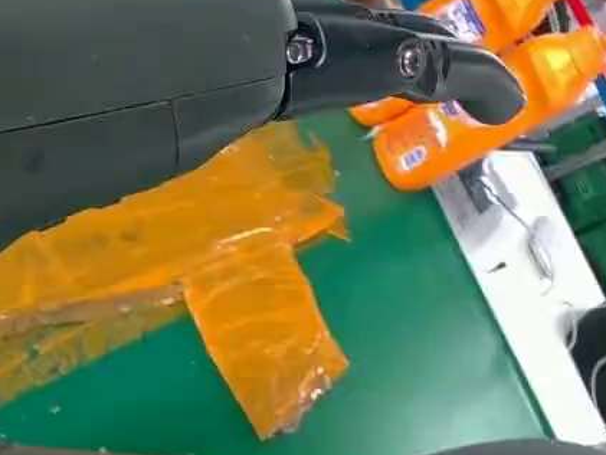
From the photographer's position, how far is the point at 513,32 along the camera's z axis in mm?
630

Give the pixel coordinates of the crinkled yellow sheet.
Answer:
(222, 255)

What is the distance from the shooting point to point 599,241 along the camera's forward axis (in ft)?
7.469

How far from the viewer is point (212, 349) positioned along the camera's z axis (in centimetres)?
44.3

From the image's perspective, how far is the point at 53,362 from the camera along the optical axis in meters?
0.361

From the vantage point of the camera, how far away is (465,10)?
635 millimetres

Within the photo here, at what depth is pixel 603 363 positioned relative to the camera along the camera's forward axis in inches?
36.32
